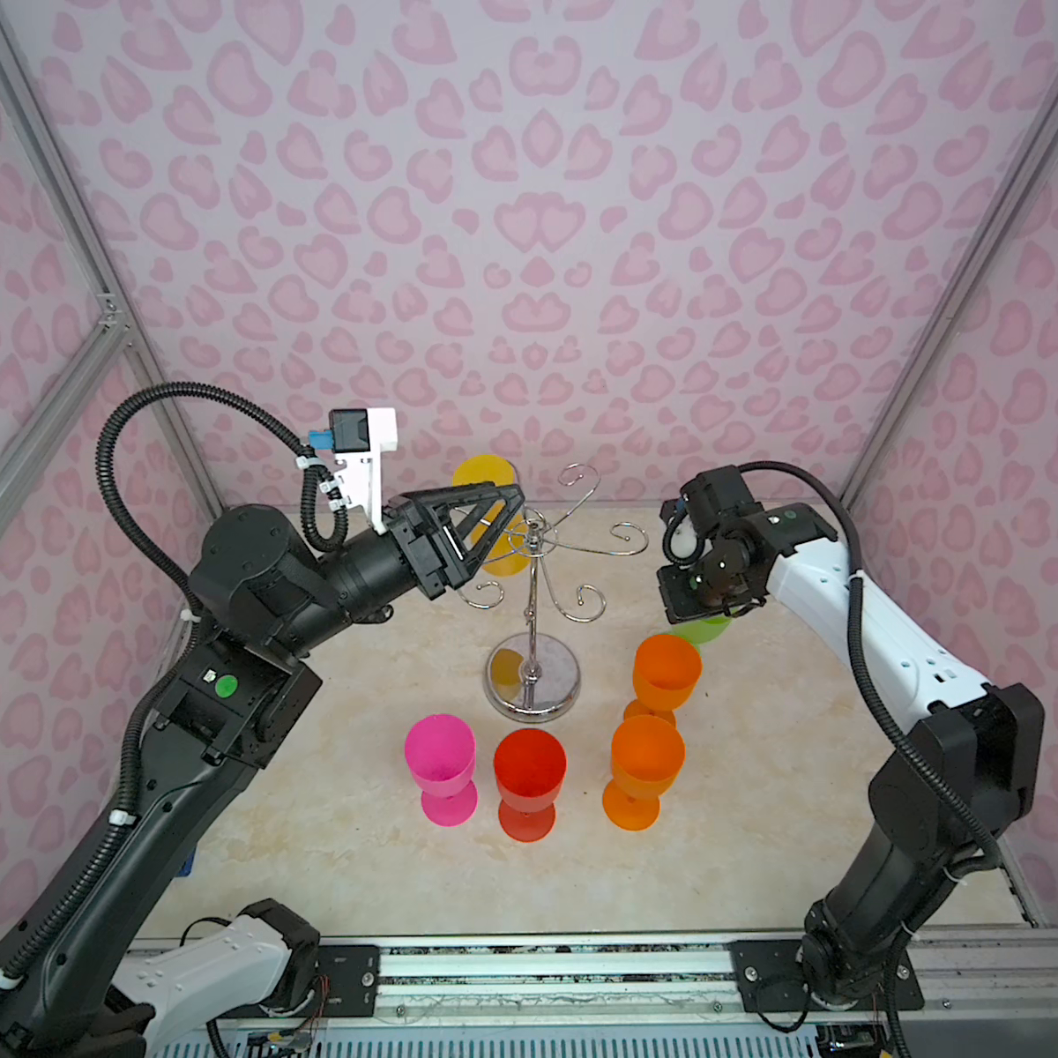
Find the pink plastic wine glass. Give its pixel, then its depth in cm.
(442, 753), 79.3 cm
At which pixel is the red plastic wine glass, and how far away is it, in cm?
(530, 765), 76.1 cm
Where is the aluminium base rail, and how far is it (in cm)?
(1048, 995), 73.6 cm
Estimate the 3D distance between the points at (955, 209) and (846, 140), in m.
0.187
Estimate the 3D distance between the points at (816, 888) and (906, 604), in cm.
53.3
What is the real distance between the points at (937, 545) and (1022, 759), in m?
0.663
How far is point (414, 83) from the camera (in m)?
0.773
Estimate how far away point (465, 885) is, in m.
0.818
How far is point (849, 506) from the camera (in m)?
1.245
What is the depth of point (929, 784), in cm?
42.8
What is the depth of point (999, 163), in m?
0.827
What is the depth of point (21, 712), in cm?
78.4
